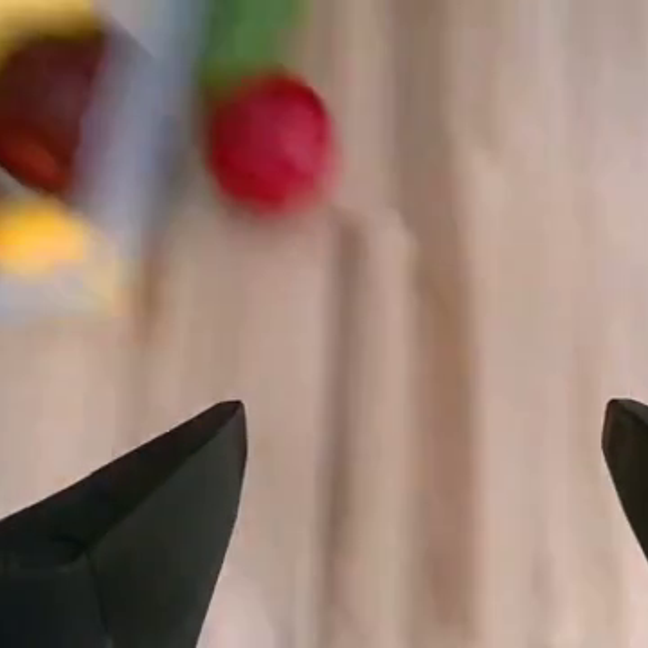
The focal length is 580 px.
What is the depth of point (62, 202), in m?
0.27
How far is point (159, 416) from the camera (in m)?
0.29
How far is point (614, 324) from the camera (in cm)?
36.1
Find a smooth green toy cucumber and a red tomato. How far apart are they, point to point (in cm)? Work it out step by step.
Smooth green toy cucumber: at (260, 60), depth ≈ 30.6 cm
Red tomato: at (272, 146), depth ≈ 27.8 cm
Gap across the image ≈ 5.6 cm
Depth gap = 30.6 − 27.8 = 2.8 cm
Total distance = √(gap across the image² + depth gap²) = √(5.6² + 2.8²) = 6.3 cm
